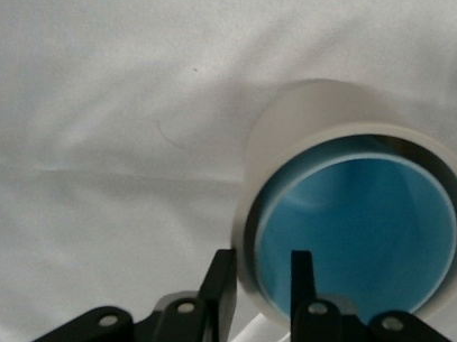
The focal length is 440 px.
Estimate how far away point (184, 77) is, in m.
0.220
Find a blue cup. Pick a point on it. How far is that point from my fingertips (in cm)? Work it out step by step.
Where the fingertips would meet: at (262, 288), depth ≈ 16.4 cm
Blue cup: at (372, 216), depth ≈ 21.1 cm
Ahead = object depth - fingertip depth = 21.1 - 16.4 = 4.7 cm
Right of the fingertips ≈ 5.0 cm
Down from the fingertips ≈ -1.7 cm
Total distance = sqrt(ahead^2 + right^2 + down^2) = sqrt(4.7^2 + 5.0^2 + (-1.7)^2) = 7.1 cm
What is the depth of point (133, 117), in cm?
22.3
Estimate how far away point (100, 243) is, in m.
0.244
